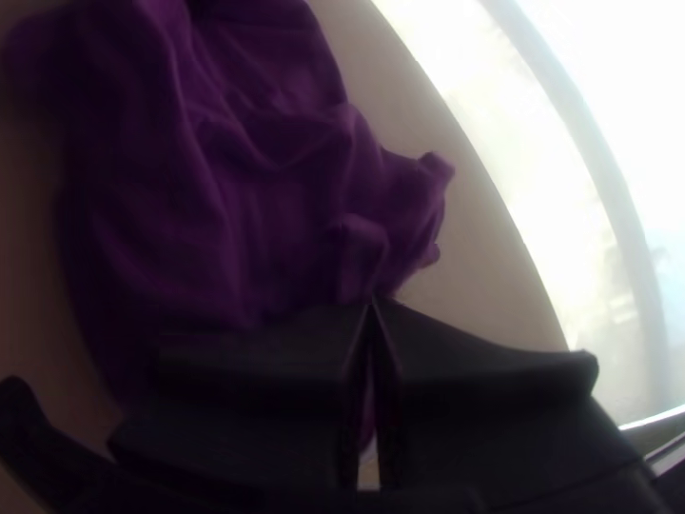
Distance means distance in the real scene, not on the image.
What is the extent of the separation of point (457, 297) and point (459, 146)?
0.202 metres

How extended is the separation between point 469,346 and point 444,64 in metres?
0.575

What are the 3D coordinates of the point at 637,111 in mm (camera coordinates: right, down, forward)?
(462, -214, 314)

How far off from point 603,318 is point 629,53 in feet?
1.582

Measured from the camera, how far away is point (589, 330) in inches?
19.57

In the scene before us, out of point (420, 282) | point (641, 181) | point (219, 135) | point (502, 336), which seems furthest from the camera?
point (641, 181)

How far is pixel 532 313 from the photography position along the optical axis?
1.128 feet

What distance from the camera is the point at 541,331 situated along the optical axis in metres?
0.349

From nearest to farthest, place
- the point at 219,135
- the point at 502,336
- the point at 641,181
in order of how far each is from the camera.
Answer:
the point at 219,135 < the point at 502,336 < the point at 641,181

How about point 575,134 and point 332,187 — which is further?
point 575,134

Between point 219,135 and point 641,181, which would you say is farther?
point 641,181

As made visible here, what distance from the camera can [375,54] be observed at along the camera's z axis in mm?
304

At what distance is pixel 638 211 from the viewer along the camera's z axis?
372 millimetres

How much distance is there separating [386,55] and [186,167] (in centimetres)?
30.8

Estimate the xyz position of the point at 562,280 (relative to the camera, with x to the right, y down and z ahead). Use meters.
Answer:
(0.401, 0.055, 0.503)

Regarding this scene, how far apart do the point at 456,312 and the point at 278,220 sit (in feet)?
0.532

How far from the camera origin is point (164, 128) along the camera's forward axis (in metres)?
0.108

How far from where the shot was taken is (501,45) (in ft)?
1.347

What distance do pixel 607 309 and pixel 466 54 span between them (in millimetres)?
542

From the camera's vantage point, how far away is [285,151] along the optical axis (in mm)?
151

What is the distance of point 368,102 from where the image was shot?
25.9 centimetres

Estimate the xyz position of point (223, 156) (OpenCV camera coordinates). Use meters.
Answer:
(-0.054, -0.043, 0.134)

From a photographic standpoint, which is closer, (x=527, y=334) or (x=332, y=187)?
(x=332, y=187)
